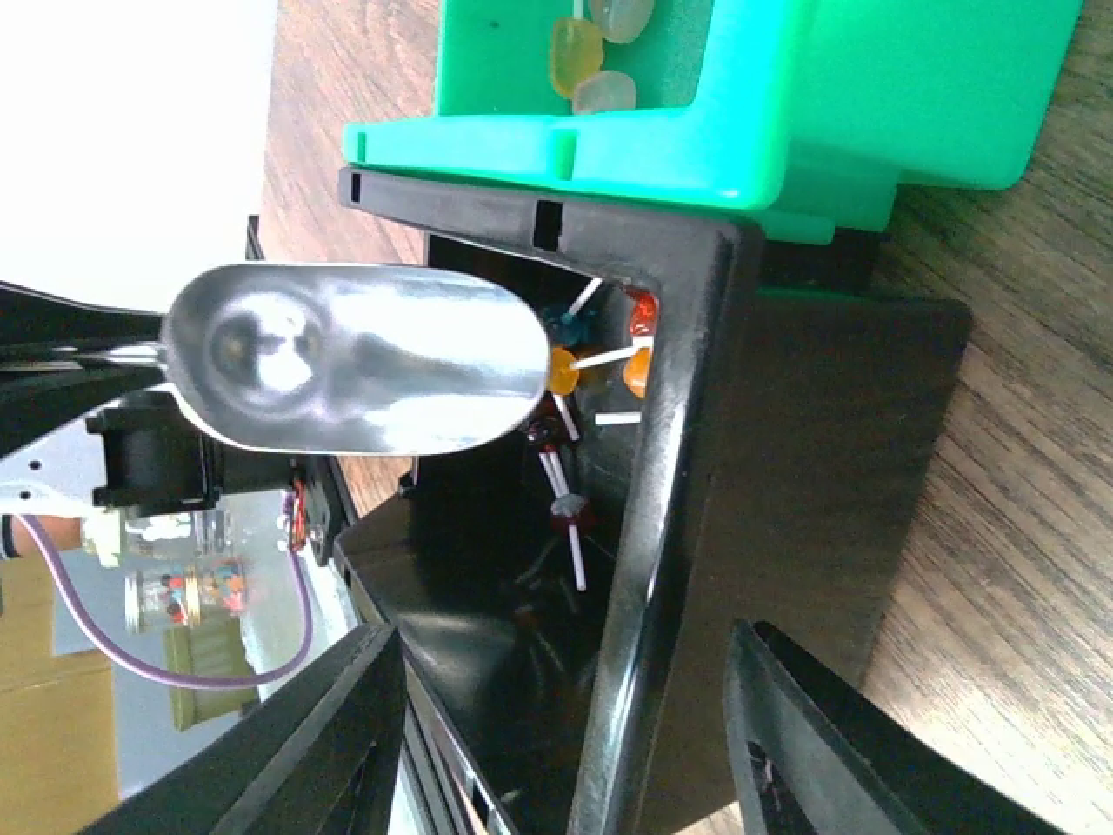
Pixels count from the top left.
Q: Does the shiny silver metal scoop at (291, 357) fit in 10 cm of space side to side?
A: Yes
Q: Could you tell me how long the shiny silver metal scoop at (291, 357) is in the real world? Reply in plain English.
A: Based on the photo, the length of the shiny silver metal scoop at (291, 357) is estimated at 11.6 cm.
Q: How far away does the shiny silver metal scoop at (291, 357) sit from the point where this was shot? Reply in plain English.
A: The camera is separated from the shiny silver metal scoop at (291, 357) by 21.2 cm.
